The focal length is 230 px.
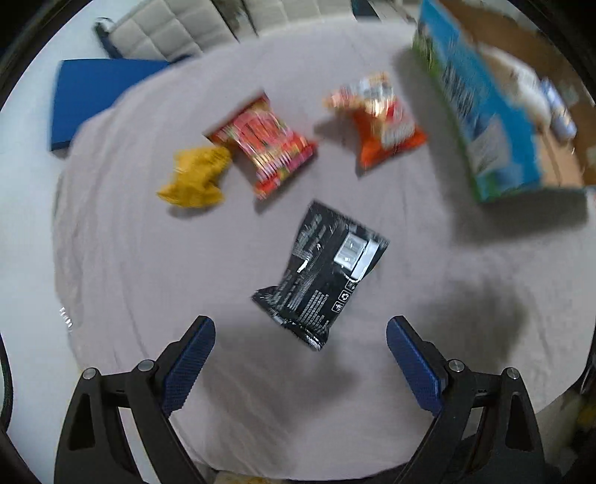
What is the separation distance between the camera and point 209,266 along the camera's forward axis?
0.776ft

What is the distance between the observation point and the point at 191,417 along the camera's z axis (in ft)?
0.797

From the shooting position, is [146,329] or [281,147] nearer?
[281,147]

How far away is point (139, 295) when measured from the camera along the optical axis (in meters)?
0.258

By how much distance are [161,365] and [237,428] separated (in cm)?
25.0

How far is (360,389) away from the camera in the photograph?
0.203 m

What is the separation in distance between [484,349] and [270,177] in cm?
29.2

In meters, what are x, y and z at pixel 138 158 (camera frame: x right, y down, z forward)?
(-0.246, -0.144, 0.264)

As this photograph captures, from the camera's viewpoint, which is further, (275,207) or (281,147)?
(275,207)

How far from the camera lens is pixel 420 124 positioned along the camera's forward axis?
0.633ft

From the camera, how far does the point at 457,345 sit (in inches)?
7.26

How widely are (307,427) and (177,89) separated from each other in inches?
20.08

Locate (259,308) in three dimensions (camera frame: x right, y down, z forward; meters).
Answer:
(-0.040, 0.056, 0.224)

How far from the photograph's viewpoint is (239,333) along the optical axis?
0.228m

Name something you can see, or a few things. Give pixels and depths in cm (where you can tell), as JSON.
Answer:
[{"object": "red packet", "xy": [262, 145], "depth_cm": 19.7}, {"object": "black packet", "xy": [322, 276], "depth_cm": 19.6}, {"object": "open cardboard box", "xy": [480, 123]}, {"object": "yellow packet", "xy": [193, 177], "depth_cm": 20.9}, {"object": "orange panda bag", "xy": [379, 124], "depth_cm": 16.4}]

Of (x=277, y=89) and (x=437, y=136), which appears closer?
(x=437, y=136)

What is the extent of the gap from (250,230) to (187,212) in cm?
8.6

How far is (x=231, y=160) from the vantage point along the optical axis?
0.767 feet
